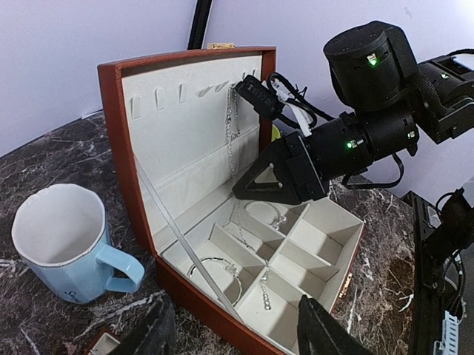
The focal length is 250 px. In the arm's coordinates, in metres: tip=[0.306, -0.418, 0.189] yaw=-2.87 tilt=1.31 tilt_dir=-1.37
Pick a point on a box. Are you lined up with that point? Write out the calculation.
Box: at (167, 101)
Spot straight below the gripper: below the picture
Offset right in the picture ~ -0.059 m
Offset up in the picture ~ 0.161 m
Picture right, in the arm's axes = (cos(yaw), sin(yaw)) = (cos(-2.87), sin(-2.87)) = (-0.963, -0.268)
Picture up, in the arm's axes = (-sin(yaw), cos(yaw)) = (0.268, -0.963)
Move = offset right * picture right + offset up * picture up = -0.059 * (-0.963, -0.268) + 0.161 * (0.268, -0.963) = (0.100, -0.139) m
New position = tip + move = (0.306, -0.418) + (0.100, -0.139) = (0.406, -0.557) m
Length of the move = sqrt(0.100**2 + (-0.139)**2) = 0.171 m
Lined up (within 0.02 m)? 0.171 >= 0.02, so no
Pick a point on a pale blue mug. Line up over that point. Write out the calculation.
Pale blue mug: at (60, 231)
Spot straight below the gripper: below the picture
Offset right in the picture ~ -0.150 m
Offset up in the picture ~ 0.093 m
Picture right, in the arm's axes = (cos(yaw), sin(yaw)) = (cos(-2.87), sin(-2.87)) = (-0.963, -0.268)
Picture up, in the arm's axes = (-sin(yaw), cos(yaw)) = (0.268, -0.963)
Move = offset right * picture right + offset up * picture up = -0.150 * (-0.963, -0.268) + 0.093 * (0.268, -0.963) = (0.169, -0.049) m
New position = tip + move = (0.306, -0.418) + (0.169, -0.049) = (0.475, -0.467) m
Length of the move = sqrt(0.169**2 + (-0.049)**2) = 0.176 m
Lined up before moving (within 0.02 m)? 0.176 >= 0.02, so no
